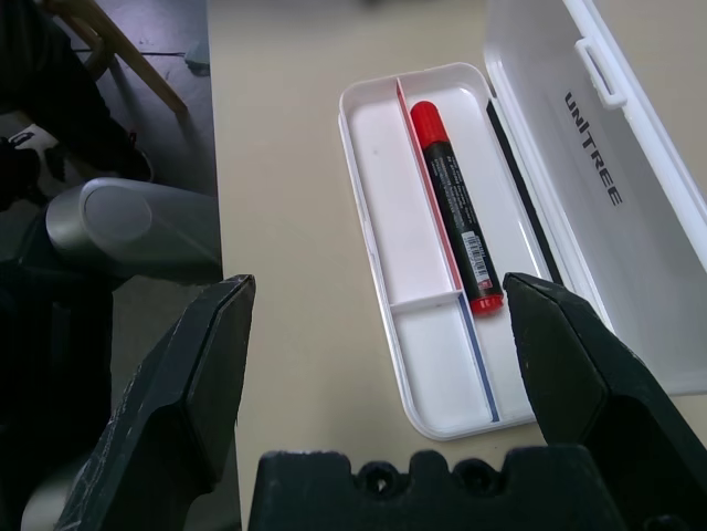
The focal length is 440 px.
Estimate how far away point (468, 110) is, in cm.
25.8
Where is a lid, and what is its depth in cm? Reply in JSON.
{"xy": [616, 198], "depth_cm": 16.3}
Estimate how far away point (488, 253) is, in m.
0.215
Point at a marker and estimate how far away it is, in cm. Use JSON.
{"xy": [482, 287], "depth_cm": 20.5}
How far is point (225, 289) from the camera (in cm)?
10.6
